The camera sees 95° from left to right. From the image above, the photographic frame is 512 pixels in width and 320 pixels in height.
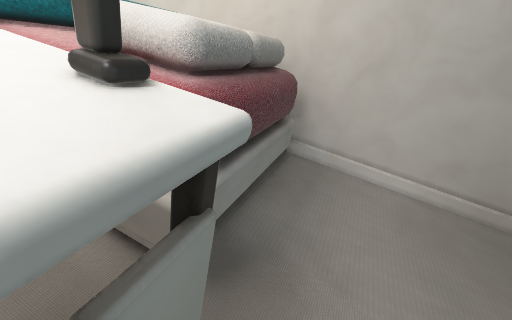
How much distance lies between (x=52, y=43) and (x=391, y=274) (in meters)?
1.698

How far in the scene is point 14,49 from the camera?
340 mm

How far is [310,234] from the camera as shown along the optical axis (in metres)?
1.201

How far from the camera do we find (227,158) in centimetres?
106.1

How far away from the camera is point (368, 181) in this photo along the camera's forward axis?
185.8 centimetres

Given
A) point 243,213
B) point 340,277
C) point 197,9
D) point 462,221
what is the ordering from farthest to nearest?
point 197,9
point 462,221
point 243,213
point 340,277

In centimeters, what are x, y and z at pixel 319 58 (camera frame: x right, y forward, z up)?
(47.4, 175.6, 75.7)

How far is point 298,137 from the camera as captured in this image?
204.3 cm

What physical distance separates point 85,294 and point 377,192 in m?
1.749

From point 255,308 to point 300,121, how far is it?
4.874ft

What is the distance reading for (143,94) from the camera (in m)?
0.277

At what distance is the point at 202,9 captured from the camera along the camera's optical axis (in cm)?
199.3

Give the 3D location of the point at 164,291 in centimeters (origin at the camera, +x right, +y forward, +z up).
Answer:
(-10.5, 27.1, -15.1)

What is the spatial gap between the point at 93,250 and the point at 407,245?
149.1 cm

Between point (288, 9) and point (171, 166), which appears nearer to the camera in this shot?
point (171, 166)

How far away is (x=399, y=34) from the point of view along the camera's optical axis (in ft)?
4.971

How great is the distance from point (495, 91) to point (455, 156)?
44.4 centimetres

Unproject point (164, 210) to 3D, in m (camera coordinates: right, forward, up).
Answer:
(-0.294, 0.757, -0.162)

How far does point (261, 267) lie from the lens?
38.27 inches

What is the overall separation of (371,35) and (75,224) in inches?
74.90

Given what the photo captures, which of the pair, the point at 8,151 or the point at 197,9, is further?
the point at 197,9

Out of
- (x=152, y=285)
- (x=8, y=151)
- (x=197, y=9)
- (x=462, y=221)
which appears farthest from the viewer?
(x=197, y=9)

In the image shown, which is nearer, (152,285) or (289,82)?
(152,285)
